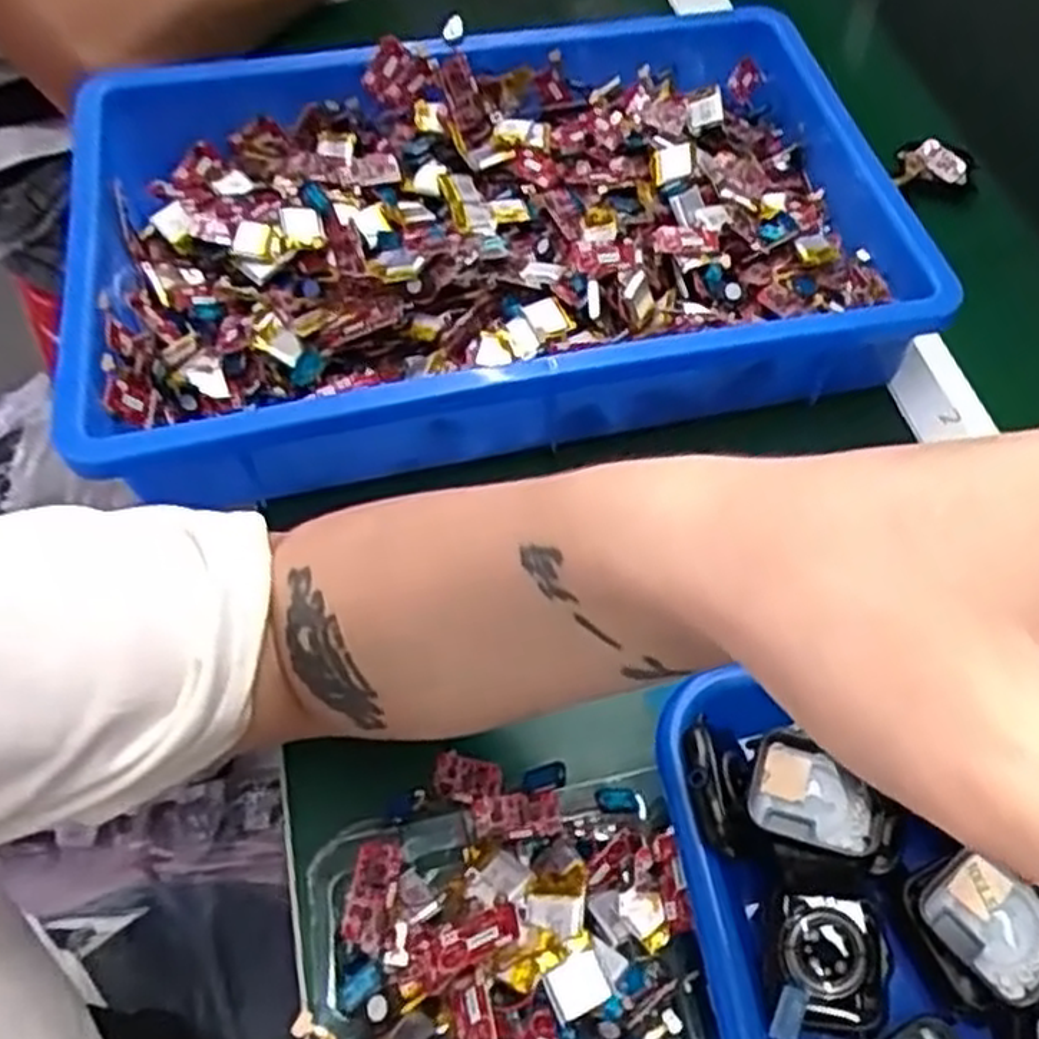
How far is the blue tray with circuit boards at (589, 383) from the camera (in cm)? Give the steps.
Edge pixels: (52, 384), (961, 281)
Physical size ≈ 45.5 cm
Size in pixels = √((961 − 52)² + (384 − 281)²) = 915 px
Focal length ≈ 980 px
Depth = focal length × physical size / size in pixels = 980 × 45.5 / 915 = 48.7 cm
